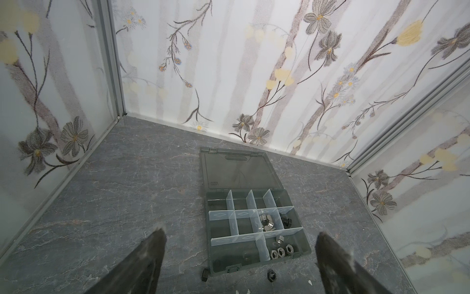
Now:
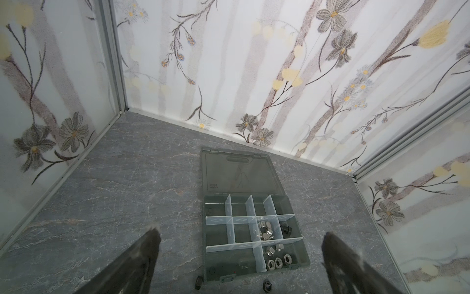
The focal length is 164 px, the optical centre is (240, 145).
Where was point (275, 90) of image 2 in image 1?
[269, 89]
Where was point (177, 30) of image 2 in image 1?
[174, 35]
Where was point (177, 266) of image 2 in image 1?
[183, 261]
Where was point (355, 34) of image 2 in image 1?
[339, 35]
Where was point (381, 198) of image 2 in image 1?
[374, 189]
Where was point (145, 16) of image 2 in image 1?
[143, 23]
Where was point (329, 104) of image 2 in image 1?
[320, 101]
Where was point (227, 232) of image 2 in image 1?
[230, 226]
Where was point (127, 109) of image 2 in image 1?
[125, 114]
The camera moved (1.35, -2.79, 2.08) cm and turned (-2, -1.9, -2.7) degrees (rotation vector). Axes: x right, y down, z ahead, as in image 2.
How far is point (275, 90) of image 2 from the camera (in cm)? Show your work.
Same point in image 1: (269, 89)
Lens distortion: small
Without the rotation = (269, 89) rotated by (2, 1.9, 2.7) degrees = (278, 84)
Shift in y = 84 - 90 = -6 px, too small to triangulate
Estimated depth ≈ 62.6 cm
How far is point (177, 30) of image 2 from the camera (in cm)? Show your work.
Same point in image 1: (174, 35)
Lens distortion: small, but non-square pixels can throw off triangulation
Estimated depth ≈ 49.6 cm
